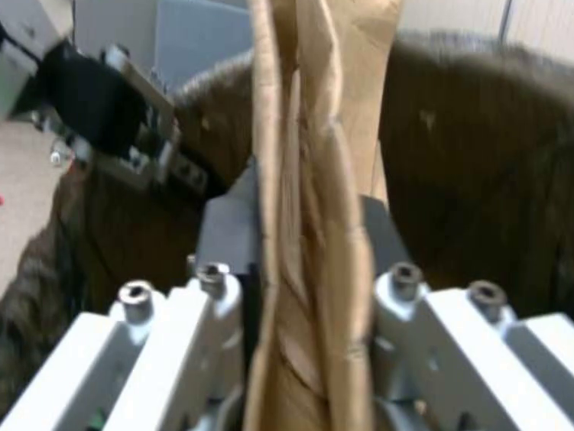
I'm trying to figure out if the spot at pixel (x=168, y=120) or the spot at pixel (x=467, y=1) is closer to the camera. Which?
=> spot at pixel (x=168, y=120)
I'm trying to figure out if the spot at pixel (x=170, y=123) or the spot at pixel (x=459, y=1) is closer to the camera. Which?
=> spot at pixel (x=170, y=123)
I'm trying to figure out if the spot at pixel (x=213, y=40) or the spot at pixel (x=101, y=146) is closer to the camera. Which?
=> spot at pixel (x=101, y=146)
